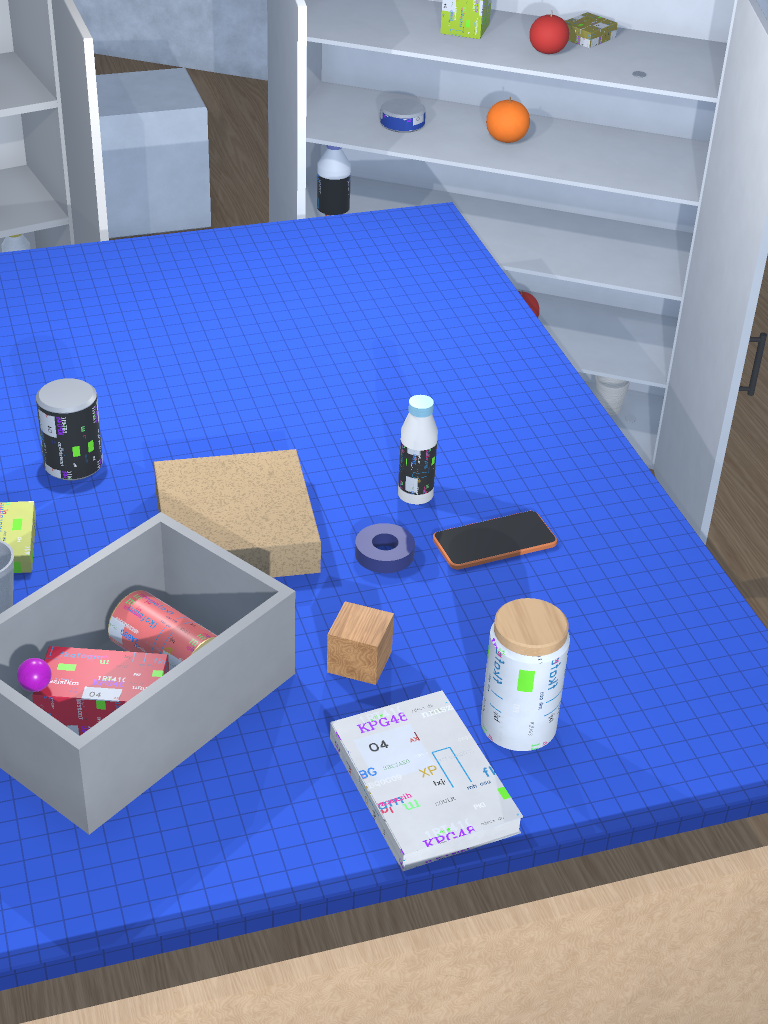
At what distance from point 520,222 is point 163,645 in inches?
65.83

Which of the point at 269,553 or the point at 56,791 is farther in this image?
the point at 269,553

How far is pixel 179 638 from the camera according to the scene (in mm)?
1644

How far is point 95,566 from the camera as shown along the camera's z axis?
5.436ft

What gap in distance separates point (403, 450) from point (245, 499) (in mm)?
204

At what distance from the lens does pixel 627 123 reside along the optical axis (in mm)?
2972

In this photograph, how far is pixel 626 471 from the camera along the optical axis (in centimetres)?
202.3

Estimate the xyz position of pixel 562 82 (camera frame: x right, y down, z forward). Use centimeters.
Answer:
(33.9, -81.6, 296.1)

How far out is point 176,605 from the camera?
69.89 inches

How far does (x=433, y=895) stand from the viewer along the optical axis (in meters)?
2.26

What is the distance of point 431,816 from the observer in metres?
1.52

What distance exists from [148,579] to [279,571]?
16.4 cm

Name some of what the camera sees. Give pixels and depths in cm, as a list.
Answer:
- box (245, 507): 185.5 cm
- can (69, 429): 191.1 cm

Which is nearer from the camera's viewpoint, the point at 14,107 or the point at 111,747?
the point at 111,747

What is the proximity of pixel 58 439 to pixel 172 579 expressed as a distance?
285 millimetres

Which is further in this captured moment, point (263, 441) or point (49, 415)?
point (263, 441)

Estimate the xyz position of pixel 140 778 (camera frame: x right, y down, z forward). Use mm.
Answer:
(-242, 265, 1549)

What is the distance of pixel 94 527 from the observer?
1.89m
